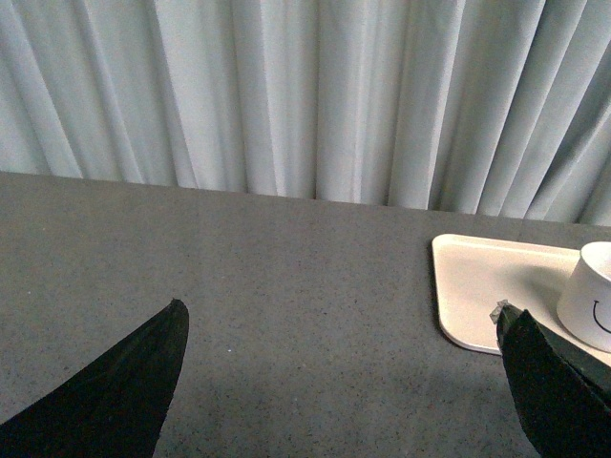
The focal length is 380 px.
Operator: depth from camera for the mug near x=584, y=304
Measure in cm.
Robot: 38.8 cm
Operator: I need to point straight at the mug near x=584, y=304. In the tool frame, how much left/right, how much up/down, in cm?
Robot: Right: 27.9 cm, down: 18.7 cm
